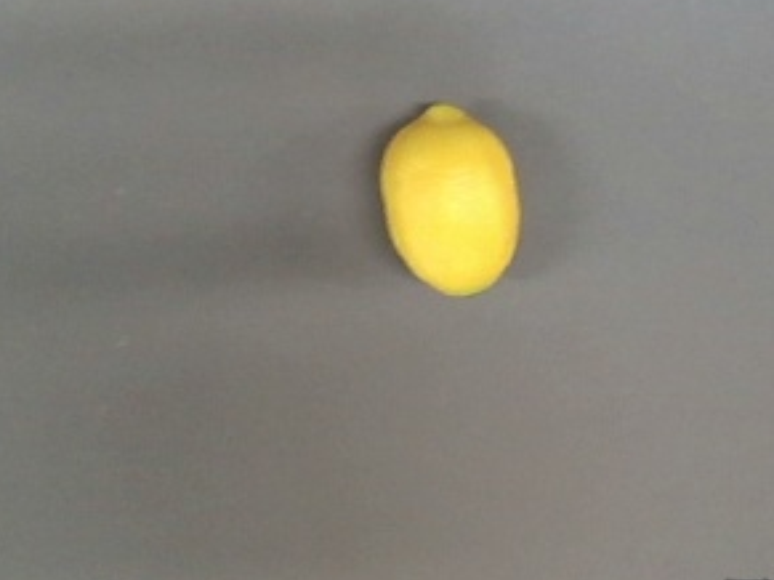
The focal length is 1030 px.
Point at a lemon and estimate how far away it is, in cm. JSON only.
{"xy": [448, 176], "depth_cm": 46.2}
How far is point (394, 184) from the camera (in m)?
0.47
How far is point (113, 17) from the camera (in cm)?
49.1
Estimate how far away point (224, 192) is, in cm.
51.5
